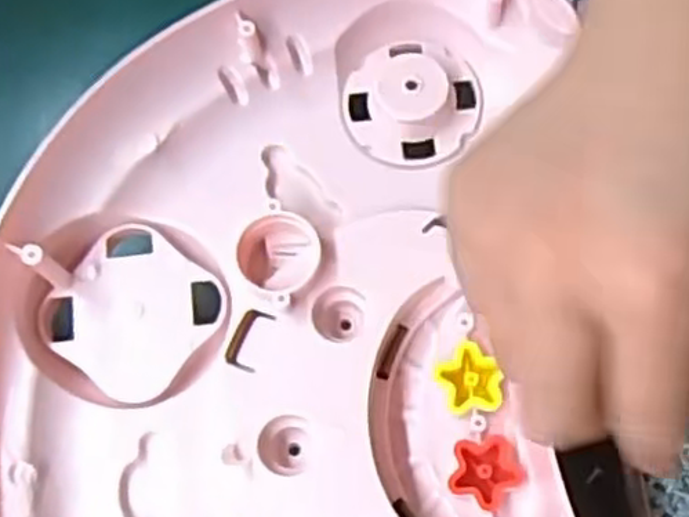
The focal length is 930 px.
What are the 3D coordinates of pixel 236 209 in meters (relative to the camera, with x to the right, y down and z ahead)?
(-0.041, -0.018, 0.363)

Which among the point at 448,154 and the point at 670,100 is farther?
the point at 448,154

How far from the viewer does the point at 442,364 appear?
1.130ft

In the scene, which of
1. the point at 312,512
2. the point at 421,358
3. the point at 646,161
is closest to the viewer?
the point at 646,161

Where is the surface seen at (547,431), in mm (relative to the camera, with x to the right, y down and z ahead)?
(55, 47, 249)

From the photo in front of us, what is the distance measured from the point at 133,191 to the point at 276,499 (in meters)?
0.13

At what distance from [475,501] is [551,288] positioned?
0.403ft

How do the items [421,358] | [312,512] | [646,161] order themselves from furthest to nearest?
[421,358] > [312,512] > [646,161]

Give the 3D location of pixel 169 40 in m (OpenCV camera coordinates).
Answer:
(-0.063, -0.078, 0.350)

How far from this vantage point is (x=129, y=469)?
1.092 feet

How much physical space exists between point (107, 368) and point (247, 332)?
0.05 m

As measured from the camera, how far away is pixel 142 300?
1.152 ft

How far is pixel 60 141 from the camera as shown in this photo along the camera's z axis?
0.34 m

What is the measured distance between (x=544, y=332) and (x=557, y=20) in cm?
15.0

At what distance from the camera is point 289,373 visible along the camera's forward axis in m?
0.33

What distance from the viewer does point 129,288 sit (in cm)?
35.3

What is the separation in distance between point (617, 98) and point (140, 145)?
0.608ft

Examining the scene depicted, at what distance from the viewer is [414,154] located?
361 millimetres

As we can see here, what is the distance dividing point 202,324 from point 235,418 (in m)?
0.04

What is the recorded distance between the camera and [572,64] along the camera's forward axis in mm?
253

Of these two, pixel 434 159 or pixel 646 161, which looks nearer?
pixel 646 161

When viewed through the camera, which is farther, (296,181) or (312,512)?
(296,181)

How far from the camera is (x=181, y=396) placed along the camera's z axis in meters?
0.34
